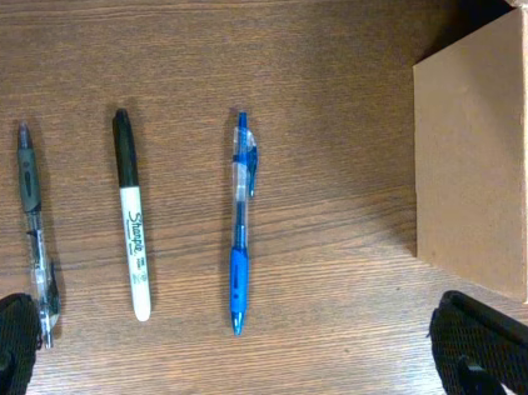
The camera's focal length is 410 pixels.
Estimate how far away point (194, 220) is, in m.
0.270
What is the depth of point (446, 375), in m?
0.090
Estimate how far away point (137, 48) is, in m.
0.270
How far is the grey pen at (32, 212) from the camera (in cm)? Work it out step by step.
Actual size ≈ 13.7 cm
Edge pixels: (18, 126), (52, 333)
Size in the image = √((52 − 18)² + (333 − 126)²) = 210 px
Distance from the camera = focal length × actual size / size in the image = 410 × 13.7 / 210 = 26.7 cm
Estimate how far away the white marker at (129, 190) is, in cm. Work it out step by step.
Actual size ≈ 13.7 cm
Edge pixels: (120, 109), (144, 320)
Size in the image = √((144 − 120)² + (320 − 109)²) = 212 px
Distance from the camera = focal length × actual size / size in the image = 410 × 13.7 / 212 = 26.5 cm
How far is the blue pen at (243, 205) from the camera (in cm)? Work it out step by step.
Actual size ≈ 14.0 cm
Edge pixels: (240, 334), (246, 119)
Size in the image = √((246 − 240)² + (334 − 119)²) = 215 px
Distance from the camera = focal length × actual size / size in the image = 410 × 14.0 / 215 = 26.7 cm
